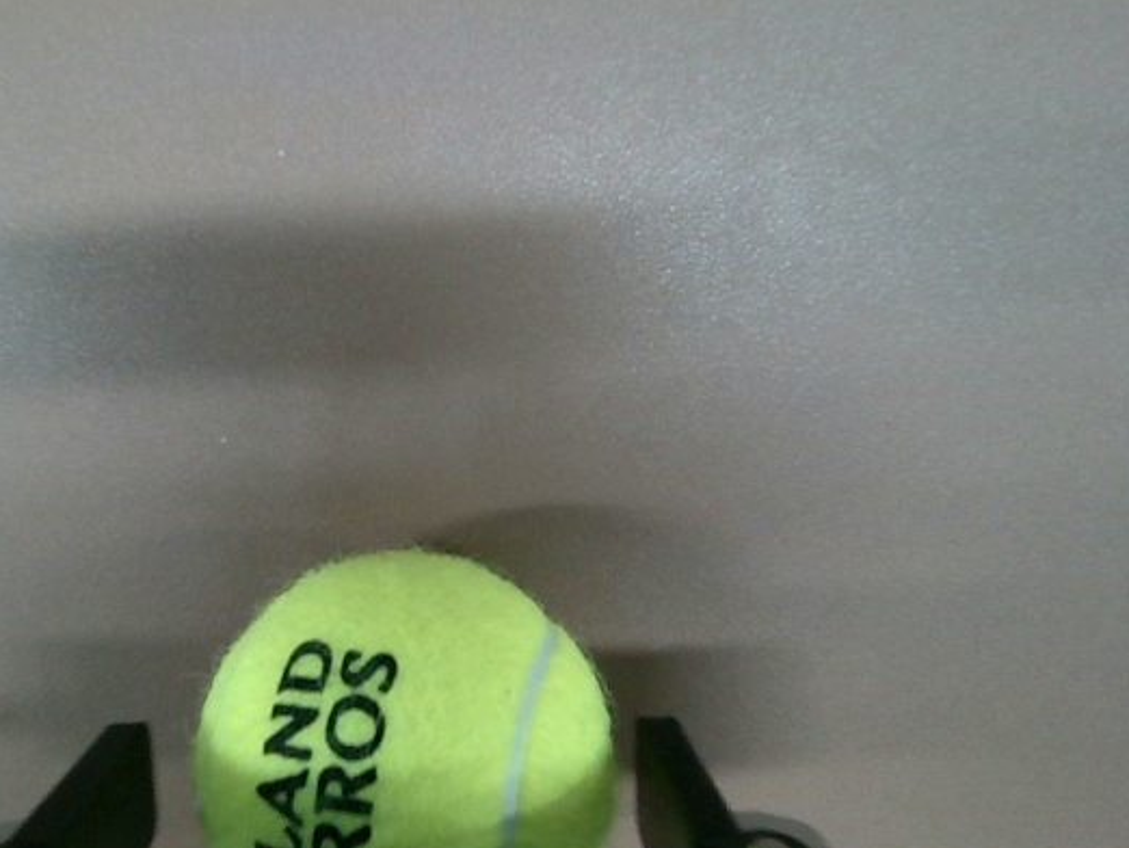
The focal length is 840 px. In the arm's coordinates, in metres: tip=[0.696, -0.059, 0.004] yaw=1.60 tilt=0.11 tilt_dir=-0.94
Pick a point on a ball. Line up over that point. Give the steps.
Ball: pixel (405, 743)
Where the gripper would land: (395, 738)
Error right in the picture ≈ 0.009 m
Error up in the picture ≈ 0.028 m
Picture right, in the arm's axes = (cos(yaw), sin(yaw)) = (cos(1.60), sin(1.60)) = (-0.029, 1.000)
Picture up, in the arm's axes = (-sin(yaw), cos(yaw)) = (-1.000, -0.029)
Move = error right × picture right + error up × picture up = 0.009 × (-0.029, 1.000) + 0.028 × (-1.000, -0.029) = (-0.028, 0.008) m
Target = tip + move = (0.696, -0.059) + (-0.028, 0.008) = (0.668, -0.051) m
Distance to move = √((-0.028)² + 0.008²) = 0.029 m
Lined up already (within 0.02 m)? 0.029 ≥ 0.02, so no
